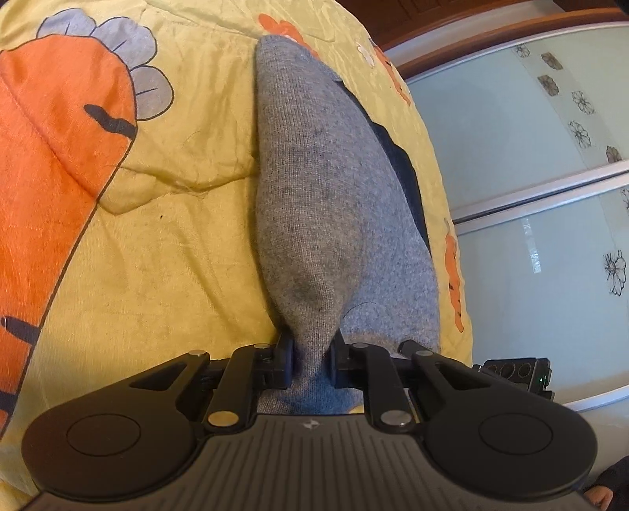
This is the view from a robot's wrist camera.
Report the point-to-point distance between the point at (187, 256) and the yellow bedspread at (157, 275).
1.8 centimeters.

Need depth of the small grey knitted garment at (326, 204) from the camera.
15.1 centimeters.

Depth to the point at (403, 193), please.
24.5 centimeters.

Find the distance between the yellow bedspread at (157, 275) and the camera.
10.8 centimeters.

